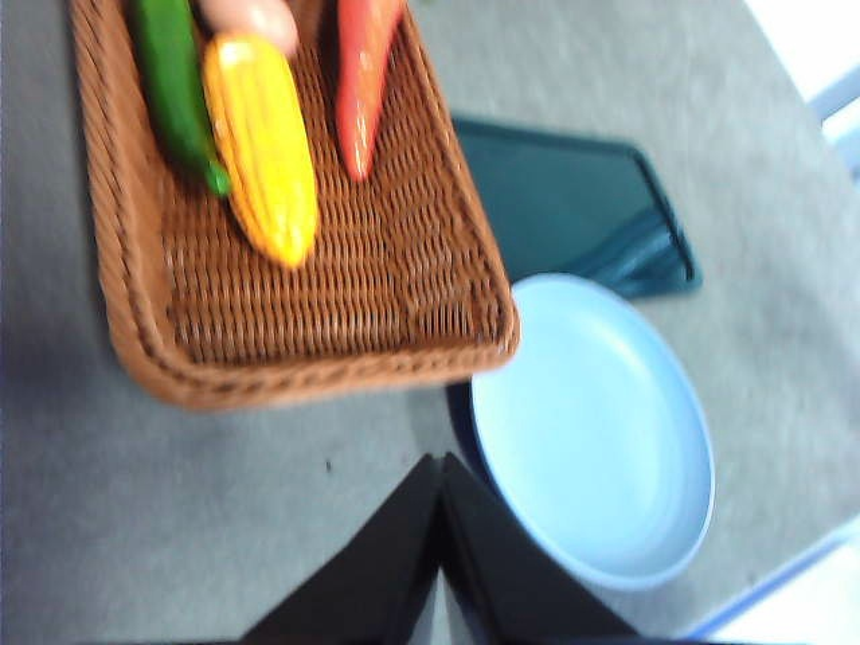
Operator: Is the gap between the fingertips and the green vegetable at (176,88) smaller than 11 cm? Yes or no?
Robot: no
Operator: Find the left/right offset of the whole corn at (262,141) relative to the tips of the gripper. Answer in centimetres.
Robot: 8.9 cm left
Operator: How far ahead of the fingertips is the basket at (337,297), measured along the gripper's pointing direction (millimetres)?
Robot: approx. 222 mm
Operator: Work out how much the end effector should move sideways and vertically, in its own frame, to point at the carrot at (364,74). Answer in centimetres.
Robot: 4.7 cm left; 8.2 cm up
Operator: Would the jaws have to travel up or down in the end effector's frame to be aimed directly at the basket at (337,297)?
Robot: down
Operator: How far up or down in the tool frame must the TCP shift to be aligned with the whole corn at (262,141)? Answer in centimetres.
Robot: 4.9 cm up
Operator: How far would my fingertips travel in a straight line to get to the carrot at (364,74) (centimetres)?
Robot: approx. 31.2 cm
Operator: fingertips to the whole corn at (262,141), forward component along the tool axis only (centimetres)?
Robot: approx. 21.0 cm
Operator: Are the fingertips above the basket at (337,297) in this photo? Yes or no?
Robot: no
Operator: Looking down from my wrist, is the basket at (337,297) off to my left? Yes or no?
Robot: yes
